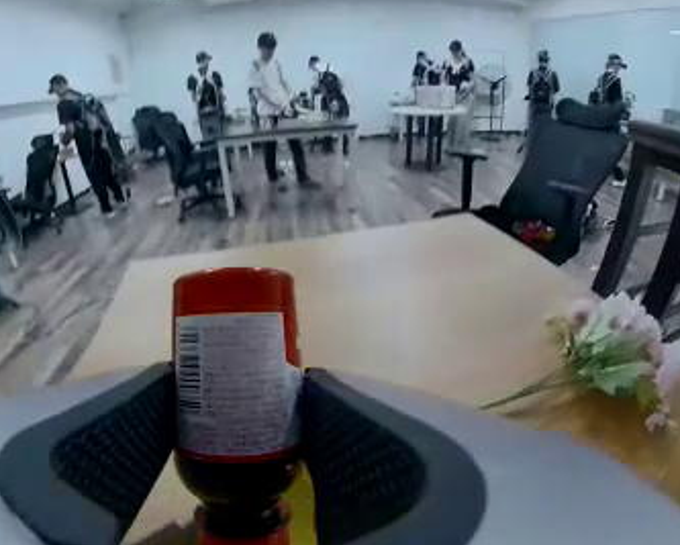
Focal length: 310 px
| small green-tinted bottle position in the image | no small green-tinted bottle in view |
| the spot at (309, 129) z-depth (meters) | 2.4 |
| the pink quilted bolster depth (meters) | can't see any pink quilted bolster |
